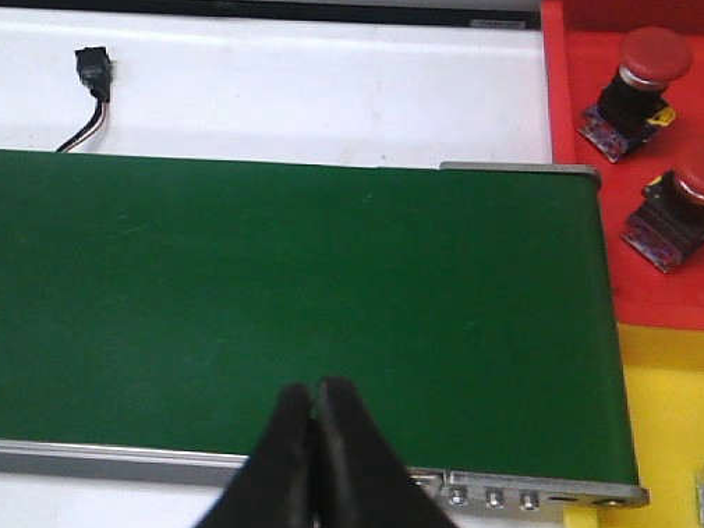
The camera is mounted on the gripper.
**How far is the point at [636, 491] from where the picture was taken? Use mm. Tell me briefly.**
Depth: 278mm.

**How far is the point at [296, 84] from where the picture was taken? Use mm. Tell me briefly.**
Depth: 460mm.

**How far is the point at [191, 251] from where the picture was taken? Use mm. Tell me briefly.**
Depth: 322mm.

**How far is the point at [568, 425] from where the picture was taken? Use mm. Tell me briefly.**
Depth: 288mm.

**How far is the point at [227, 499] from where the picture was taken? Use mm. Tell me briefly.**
Depth: 78mm.

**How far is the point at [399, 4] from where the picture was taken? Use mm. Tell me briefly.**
Depth: 487mm.

